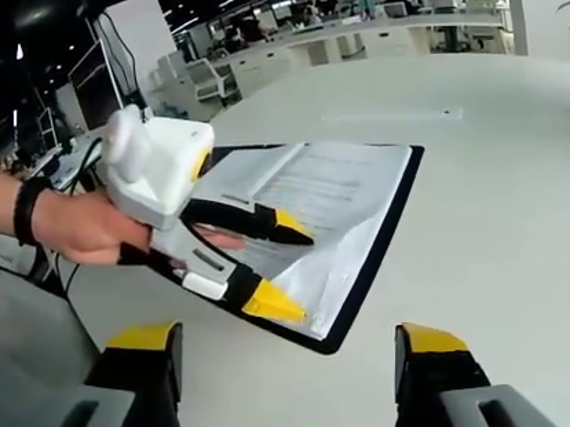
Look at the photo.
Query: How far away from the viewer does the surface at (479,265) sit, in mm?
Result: About 211 mm from the camera.
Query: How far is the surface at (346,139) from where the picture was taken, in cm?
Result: It's 47.5 cm away.
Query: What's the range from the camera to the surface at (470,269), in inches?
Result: About 8.3 in from the camera.
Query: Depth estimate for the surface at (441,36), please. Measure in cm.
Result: Maybe 330.1 cm.
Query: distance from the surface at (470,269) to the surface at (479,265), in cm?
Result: About 1.1 cm.
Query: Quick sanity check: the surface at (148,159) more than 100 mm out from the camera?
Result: Yes.
